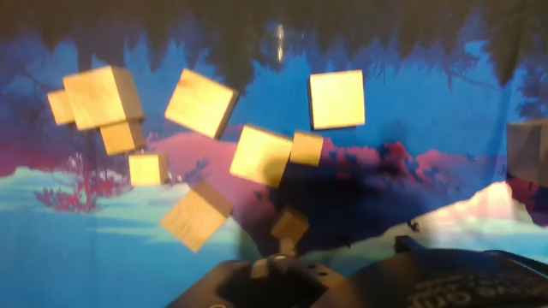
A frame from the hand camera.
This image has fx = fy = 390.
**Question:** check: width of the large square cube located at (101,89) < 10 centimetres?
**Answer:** yes

